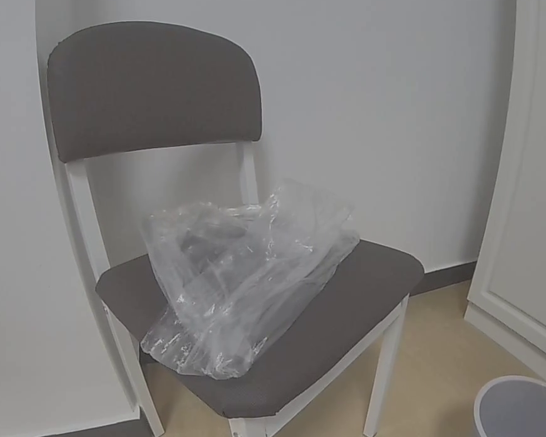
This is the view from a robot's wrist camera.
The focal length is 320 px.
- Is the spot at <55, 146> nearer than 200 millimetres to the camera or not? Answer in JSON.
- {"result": false}
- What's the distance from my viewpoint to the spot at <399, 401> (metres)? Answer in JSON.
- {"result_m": 0.684}
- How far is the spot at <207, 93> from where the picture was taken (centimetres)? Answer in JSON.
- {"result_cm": 55.3}
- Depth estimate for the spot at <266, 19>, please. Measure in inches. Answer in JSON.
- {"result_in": 28.3}
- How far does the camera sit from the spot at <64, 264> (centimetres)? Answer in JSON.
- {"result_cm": 46.2}
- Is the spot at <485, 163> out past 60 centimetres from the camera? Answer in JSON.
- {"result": true}
